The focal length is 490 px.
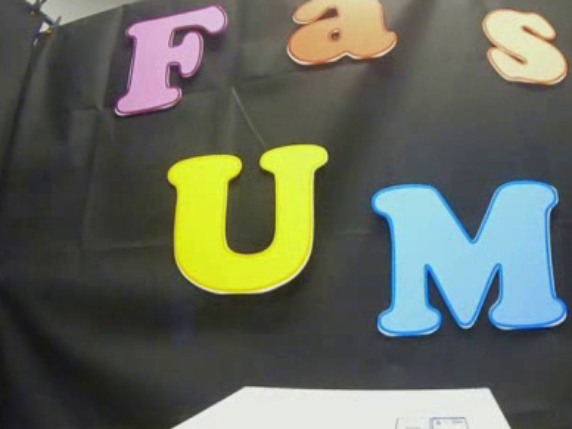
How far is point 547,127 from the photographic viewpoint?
0.827 meters

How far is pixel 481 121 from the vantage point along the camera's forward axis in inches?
33.82

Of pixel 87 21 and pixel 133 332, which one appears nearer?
pixel 133 332

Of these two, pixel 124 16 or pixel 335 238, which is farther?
pixel 124 16

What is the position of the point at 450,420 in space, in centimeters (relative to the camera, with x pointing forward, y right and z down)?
(51.5, 20.8, 29.0)

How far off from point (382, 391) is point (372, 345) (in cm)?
9.6

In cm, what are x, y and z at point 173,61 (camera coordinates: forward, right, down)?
(103.9, -26.4, -41.4)

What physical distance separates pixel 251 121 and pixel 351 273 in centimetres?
41.0

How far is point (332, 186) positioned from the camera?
0.884m

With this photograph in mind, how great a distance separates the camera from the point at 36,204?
1.012m

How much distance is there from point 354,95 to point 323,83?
0.073 meters

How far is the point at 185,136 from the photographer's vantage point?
3.220 feet

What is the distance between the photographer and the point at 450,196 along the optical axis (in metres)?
0.830

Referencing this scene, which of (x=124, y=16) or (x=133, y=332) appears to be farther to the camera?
(x=124, y=16)

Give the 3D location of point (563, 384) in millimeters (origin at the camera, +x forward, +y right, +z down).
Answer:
(681, 494, 325)

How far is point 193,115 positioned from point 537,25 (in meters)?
0.805

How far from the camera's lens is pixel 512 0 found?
3.053ft

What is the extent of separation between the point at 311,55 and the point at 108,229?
0.602 metres

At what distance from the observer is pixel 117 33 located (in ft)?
3.664

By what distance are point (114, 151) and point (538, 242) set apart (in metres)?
0.899

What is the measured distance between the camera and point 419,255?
2.661 feet
